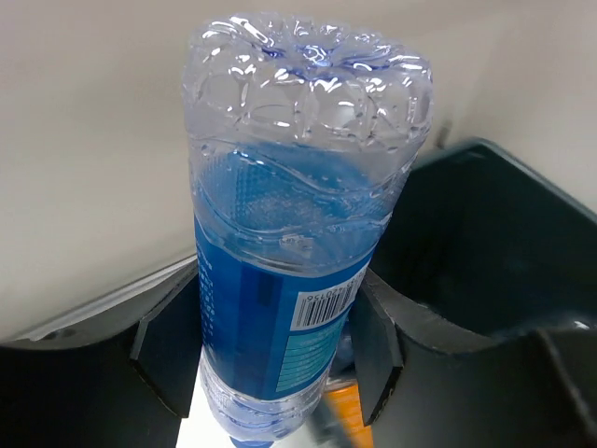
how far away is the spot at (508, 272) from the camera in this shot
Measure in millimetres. 437 millimeters
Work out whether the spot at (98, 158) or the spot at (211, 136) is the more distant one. The spot at (98, 158)
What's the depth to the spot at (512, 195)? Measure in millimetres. 400 millimeters
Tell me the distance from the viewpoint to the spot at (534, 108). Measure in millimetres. 762 millimeters
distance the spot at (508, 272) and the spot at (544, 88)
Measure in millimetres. 507 millimeters
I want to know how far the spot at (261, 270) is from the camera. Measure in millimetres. 91 millimeters
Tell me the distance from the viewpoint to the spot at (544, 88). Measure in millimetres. 728 millimeters
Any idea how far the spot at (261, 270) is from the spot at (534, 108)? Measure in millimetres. 887 millimeters
